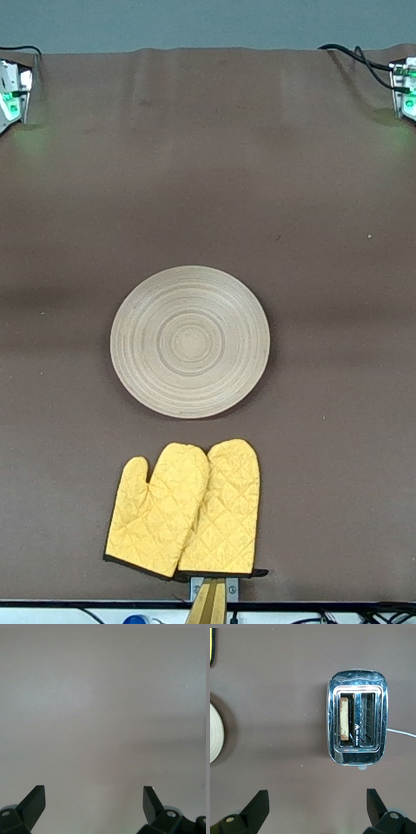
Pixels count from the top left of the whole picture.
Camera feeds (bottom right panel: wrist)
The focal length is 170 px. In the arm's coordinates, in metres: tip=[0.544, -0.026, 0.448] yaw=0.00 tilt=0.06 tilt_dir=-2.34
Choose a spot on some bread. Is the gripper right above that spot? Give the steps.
Bread: at (342, 722)
Where the gripper would land: (328, 737)
Offset right in the image ≈ 0.037 m
Offset up in the image ≈ 0.039 m
Image right, in the arm's axes = (cos(yaw), sin(yaw)) = (cos(0.00), sin(0.00)) = (1.000, 0.000)
Image up, in the arm's axes = (-sin(yaw), cos(yaw)) = (0.000, 1.000)
Move = offset right · image right + offset up · image up = 0.037 · (1.000, 0.000) + 0.039 · (0.000, 1.000) = (0.037, 0.039) m
Target = tip + move = (0.544, -0.026) + (0.037, 0.039) = (0.581, 0.013) m
Distance to move = √(0.037² + 0.039²) = 0.054 m
Lined up (within 0.02 m)? 0.054 ≥ 0.02, so no
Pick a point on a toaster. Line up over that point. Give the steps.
Toaster: at (357, 729)
Where the gripper would land: (328, 737)
Offset right in the image ≈ 0.076 m
Offset up in the image ≈ 0.022 m
Image right, in the arm's axes = (cos(yaw), sin(yaw)) = (cos(0.00), sin(0.00)) = (1.000, 0.000)
Image up, in the arm's axes = (-sin(yaw), cos(yaw)) = (0.000, 1.000)
Move = offset right · image right + offset up · image up = 0.076 · (1.000, 0.000) + 0.022 · (0.000, 1.000) = (0.076, 0.022) m
Target = tip + move = (0.544, -0.026) + (0.076, 0.022) = (0.620, -0.004) m
Distance to move = √(0.076² + 0.022²) = 0.079 m
Already lined up (within 0.02 m)? 0.079 ≥ 0.02, so no
